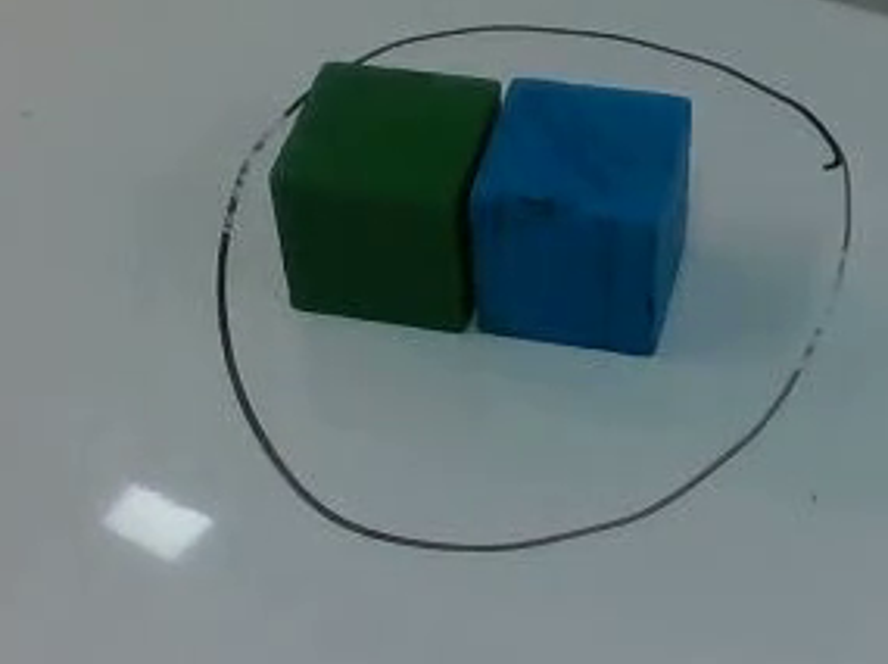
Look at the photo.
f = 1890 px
Width of the green cube near (375, 166) please.
1: 0.072 meters
2: 0.050 meters
3: 0.025 meters
4: 0.036 meters
2
Looking at this photo, what's the depth of the green cube near (375, 166)?
1: 0.107 meters
2: 0.478 meters
3: 0.226 meters
2
The blue cube near (584, 176) — depth?
1: 0.471 meters
2: 0.235 meters
3: 1.886 meters
4: 0.942 meters
1
